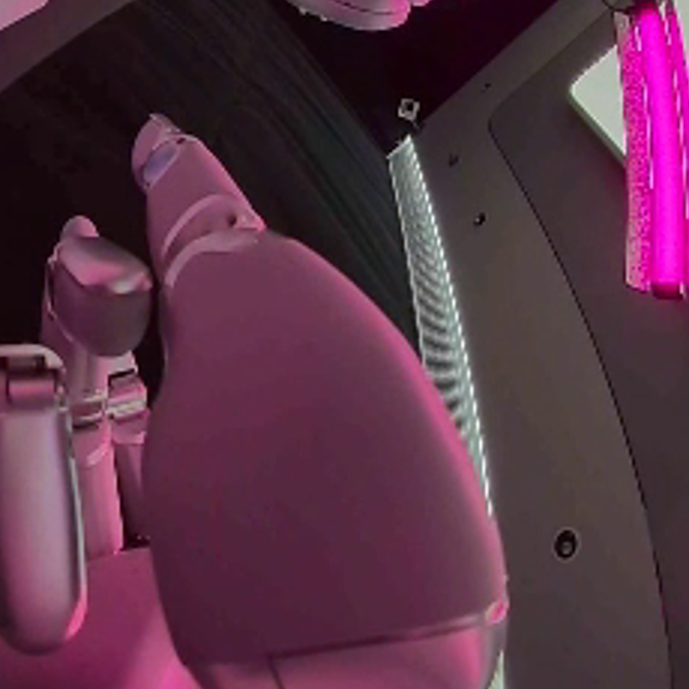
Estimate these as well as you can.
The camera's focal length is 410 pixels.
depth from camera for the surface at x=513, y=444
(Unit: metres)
1.614
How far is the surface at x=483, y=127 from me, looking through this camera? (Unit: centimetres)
247.4
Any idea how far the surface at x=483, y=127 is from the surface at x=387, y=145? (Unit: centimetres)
71.4
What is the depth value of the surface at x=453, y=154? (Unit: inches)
100.9
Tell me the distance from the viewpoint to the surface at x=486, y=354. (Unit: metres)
1.866
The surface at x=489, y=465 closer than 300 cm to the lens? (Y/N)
Y.
